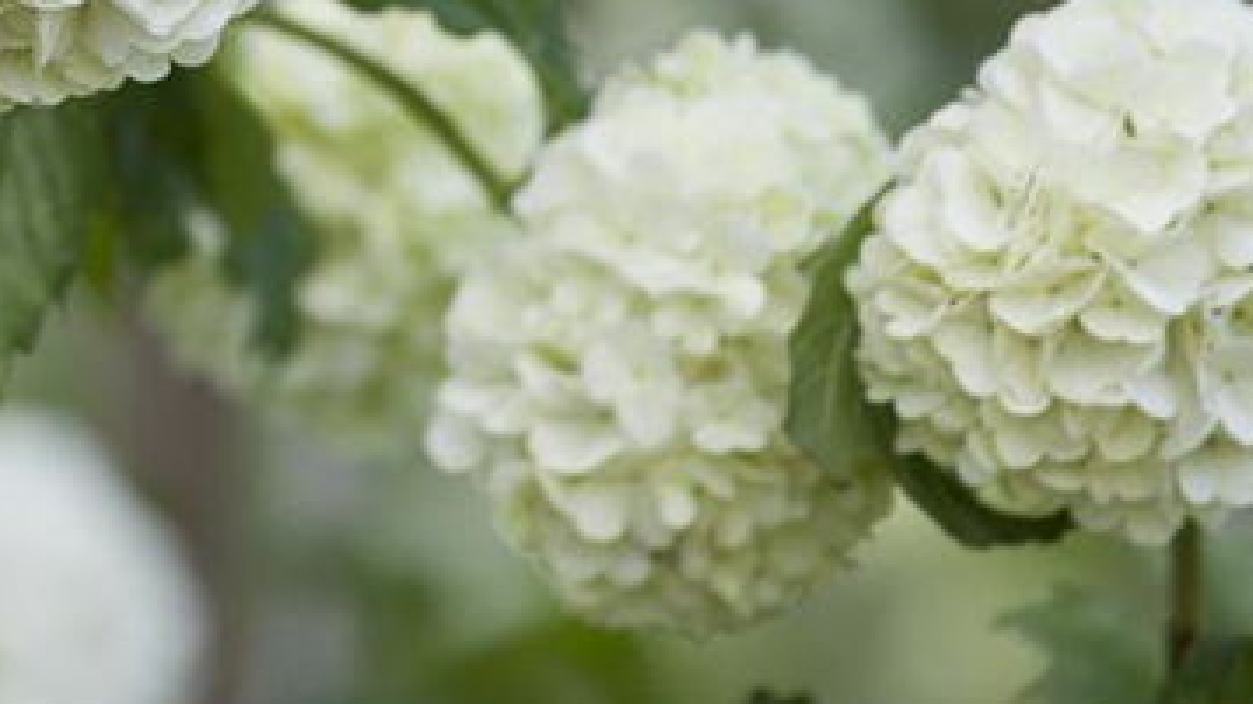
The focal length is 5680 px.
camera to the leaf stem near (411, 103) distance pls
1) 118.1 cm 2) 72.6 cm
2) 72.6 cm
